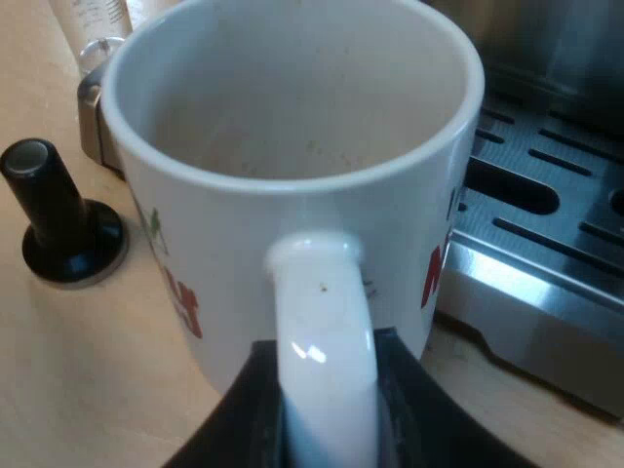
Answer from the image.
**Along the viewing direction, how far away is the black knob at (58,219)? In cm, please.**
28.1 centimeters.

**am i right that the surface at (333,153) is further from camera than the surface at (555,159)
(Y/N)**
N.

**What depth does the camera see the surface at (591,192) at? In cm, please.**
26.9 centimeters.

